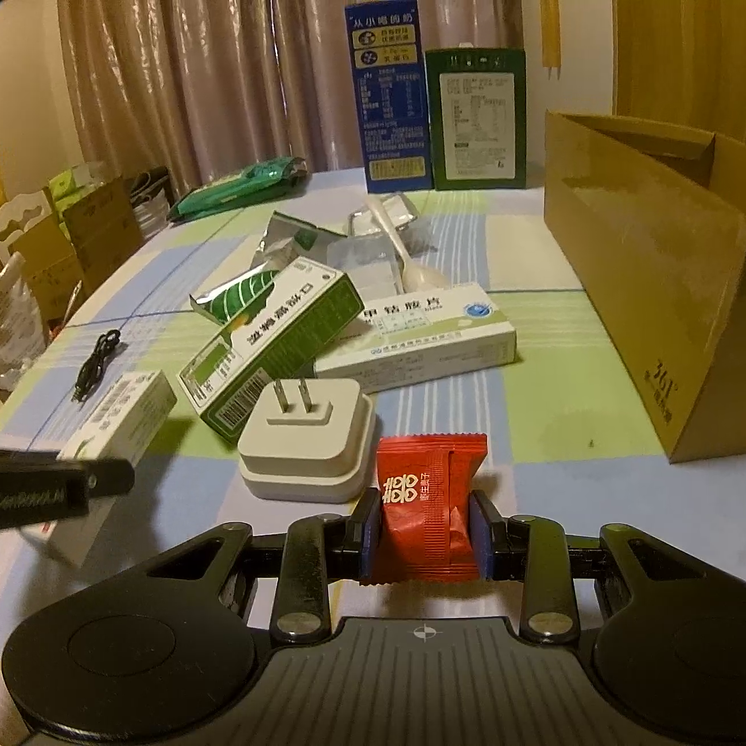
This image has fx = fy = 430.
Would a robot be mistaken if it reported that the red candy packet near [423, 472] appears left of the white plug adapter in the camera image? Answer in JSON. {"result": "yes"}
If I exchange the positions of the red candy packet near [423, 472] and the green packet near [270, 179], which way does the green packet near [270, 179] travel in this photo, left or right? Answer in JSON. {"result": "right"}
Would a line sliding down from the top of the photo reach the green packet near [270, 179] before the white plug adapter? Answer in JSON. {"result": "yes"}
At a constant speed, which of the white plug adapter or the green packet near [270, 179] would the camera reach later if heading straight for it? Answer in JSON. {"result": "the green packet"}
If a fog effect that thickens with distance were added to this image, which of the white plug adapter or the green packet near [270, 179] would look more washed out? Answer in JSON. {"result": "the green packet"}
